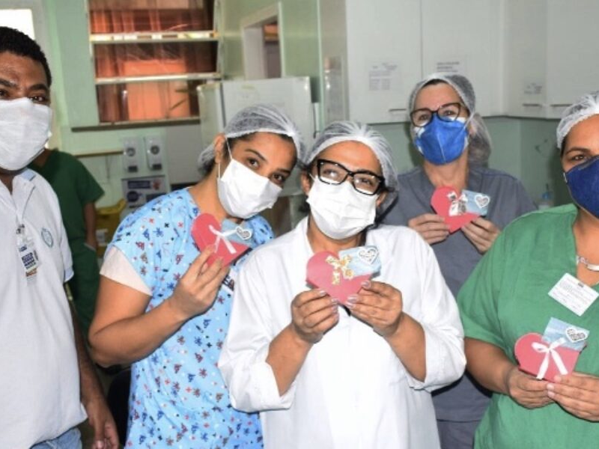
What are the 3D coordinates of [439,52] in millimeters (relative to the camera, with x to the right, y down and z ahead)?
(825, -1014, 3739)

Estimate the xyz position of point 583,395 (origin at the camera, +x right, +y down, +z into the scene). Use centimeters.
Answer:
(60, 36, 133)

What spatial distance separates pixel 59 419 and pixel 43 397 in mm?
92

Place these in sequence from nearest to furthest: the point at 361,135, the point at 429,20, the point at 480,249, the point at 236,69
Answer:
the point at 361,135
the point at 480,249
the point at 429,20
the point at 236,69

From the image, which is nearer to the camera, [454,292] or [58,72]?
[454,292]

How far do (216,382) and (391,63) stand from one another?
8.33ft

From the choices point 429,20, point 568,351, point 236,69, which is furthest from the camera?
point 236,69

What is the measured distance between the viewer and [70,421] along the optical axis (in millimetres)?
1743

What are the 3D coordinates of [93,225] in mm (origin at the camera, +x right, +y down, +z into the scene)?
(-1587, 8, 4984)

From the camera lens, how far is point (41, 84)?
1.74 meters

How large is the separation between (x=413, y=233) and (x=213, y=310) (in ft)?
1.84

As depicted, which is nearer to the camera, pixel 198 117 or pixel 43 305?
pixel 43 305

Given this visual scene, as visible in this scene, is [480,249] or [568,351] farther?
[480,249]

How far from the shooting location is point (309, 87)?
4050 millimetres

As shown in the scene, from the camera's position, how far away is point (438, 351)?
1.51 meters

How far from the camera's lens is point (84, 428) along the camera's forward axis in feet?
12.7

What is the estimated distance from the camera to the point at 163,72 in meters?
6.71

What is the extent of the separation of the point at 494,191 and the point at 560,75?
57.0 inches

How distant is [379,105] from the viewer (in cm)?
367

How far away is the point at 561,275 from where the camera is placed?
4.96 feet

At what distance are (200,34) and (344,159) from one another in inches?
214

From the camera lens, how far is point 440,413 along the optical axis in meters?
2.02

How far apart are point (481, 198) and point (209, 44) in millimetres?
5282
